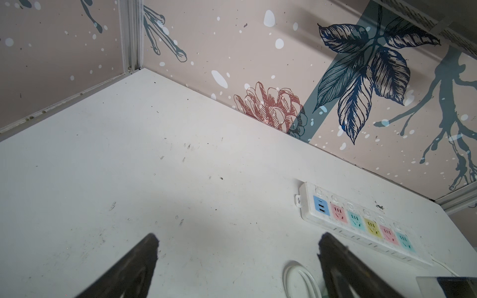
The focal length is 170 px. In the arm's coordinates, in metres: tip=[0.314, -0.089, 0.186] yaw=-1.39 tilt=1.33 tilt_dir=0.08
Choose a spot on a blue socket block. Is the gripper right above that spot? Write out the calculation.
Blue socket block: pixel (320, 203)
Spot straight below the gripper: below the picture
Offset right in the picture: about 0.247 m
Offset up in the picture: about 0.150 m
Picture right, in the arm's axes = (cos(yaw), sin(yaw)) = (cos(-1.39), sin(-1.39)) = (0.180, -0.984)
Picture up, in the arm's axes = (-sin(yaw), cos(yaw)) = (0.984, 0.180)
Move = offset right * picture right + offset up * picture up = 0.247 * (0.180, -0.984) + 0.150 * (0.984, 0.180) = (0.192, -0.216) m
Target = tip + move = (0.314, -0.089) + (0.192, -0.216) = (0.506, -0.305) m
Distance to move = sqrt(0.192^2 + (-0.216)^2) = 0.289 m
Lined up (within 0.02 m)? 0.289 >= 0.02, so no
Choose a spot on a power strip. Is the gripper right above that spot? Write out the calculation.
Power strip: pixel (350, 220)
Spot straight below the gripper: below the picture
Offset right in the picture: about 0.313 m
Offset up in the picture: about 0.125 m
Picture right, in the arm's axes = (cos(yaw), sin(yaw)) = (cos(-1.39), sin(-1.39)) = (0.180, -0.984)
Picture up, in the arm's axes = (-sin(yaw), cos(yaw)) = (0.984, 0.180)
Move = offset right * picture right + offset up * picture up = 0.313 * (0.180, -0.984) + 0.125 * (0.984, 0.180) = (0.179, -0.285) m
Target = tip + move = (0.314, -0.089) + (0.179, -0.285) = (0.493, -0.374) m
Distance to move = sqrt(0.179^2 + (-0.285)^2) = 0.337 m
Lined up (within 0.02 m)? 0.337 >= 0.02, so no
